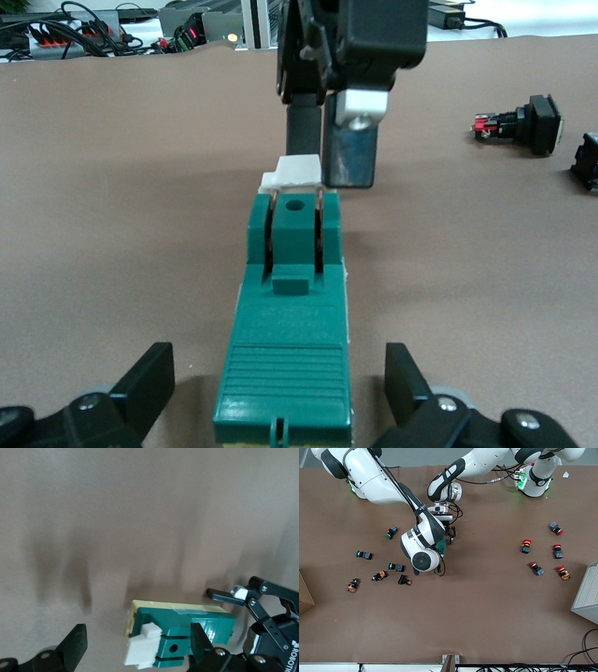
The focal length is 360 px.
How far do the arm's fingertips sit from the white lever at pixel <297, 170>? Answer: About 9.5 cm
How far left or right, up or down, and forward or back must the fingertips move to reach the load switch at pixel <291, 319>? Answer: 0.6 cm to the right, 3.1 cm up and 2.8 cm back
